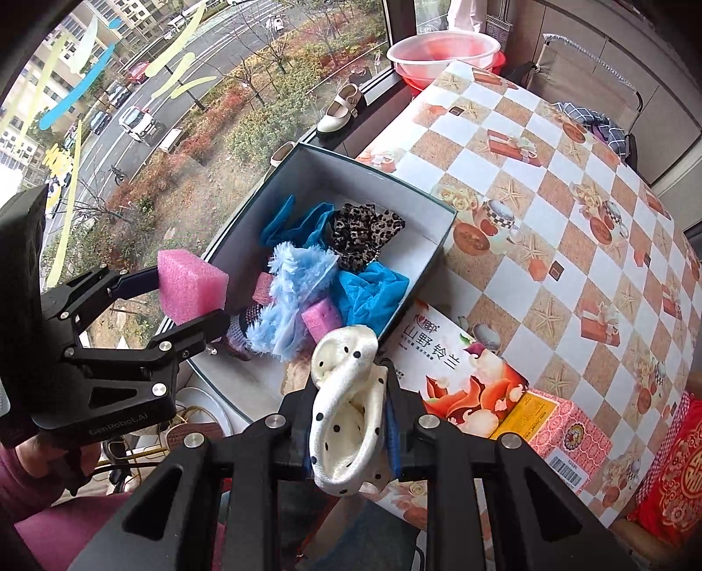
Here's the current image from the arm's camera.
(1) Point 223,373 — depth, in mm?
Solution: 285 millimeters.
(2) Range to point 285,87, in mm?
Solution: 1698 millimeters.
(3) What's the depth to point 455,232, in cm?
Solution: 33.0 centimeters.
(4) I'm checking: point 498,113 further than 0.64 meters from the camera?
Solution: No.
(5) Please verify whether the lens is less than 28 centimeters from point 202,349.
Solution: Yes.
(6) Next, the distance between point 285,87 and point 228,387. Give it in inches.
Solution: 94.5 inches.
